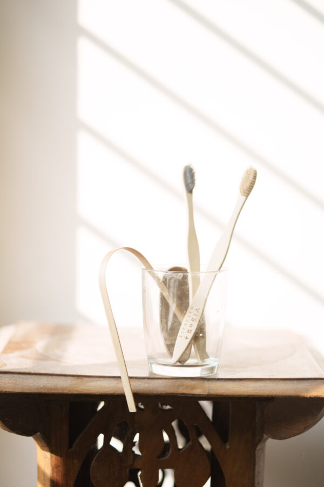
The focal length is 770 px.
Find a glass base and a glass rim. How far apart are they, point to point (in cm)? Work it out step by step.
Glass base: pixel (183, 369), depth: about 68.7 cm
Glass rim: pixel (183, 272), depth: about 68.4 cm
Gap across the image: about 8.6 cm
Depth gap = 68.7 - 68.4 = 0.3 cm
Straight-line distance = sqrt(gap across the image^2 + depth gap^2) = sqrt(8.6^2 + 0.3^2) = 8.6 cm
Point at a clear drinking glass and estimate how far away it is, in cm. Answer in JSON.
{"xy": [171, 322], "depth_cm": 69.2}
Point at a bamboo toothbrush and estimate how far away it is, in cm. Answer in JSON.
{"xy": [213, 266], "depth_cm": 69.0}
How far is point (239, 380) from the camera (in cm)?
68.1
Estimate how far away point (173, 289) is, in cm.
68.8
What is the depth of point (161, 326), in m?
0.697
